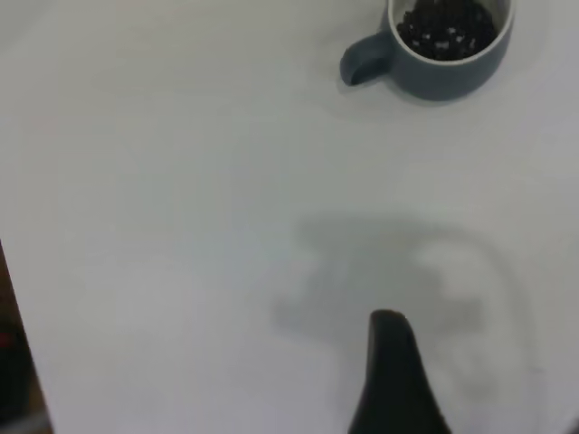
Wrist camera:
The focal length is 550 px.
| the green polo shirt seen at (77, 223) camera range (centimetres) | not in view |
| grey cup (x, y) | (443, 45) |
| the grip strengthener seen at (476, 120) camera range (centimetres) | can't see any grip strengthener |
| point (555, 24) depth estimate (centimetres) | 43.7 |
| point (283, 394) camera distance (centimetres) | 46.3 |
